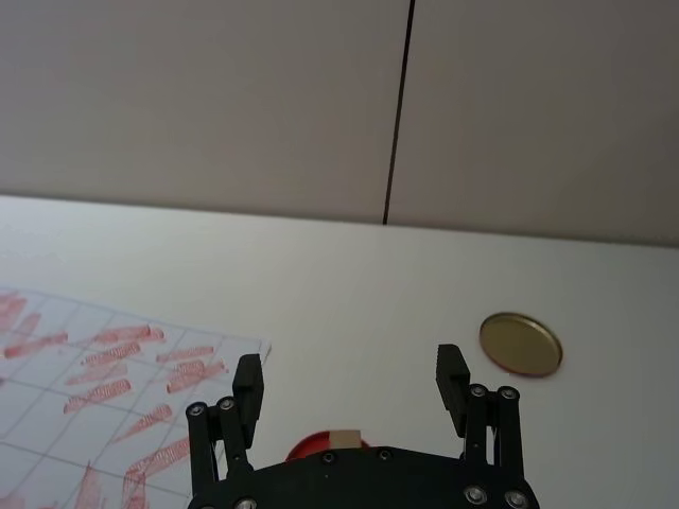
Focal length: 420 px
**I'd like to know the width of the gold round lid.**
6.8 centimetres

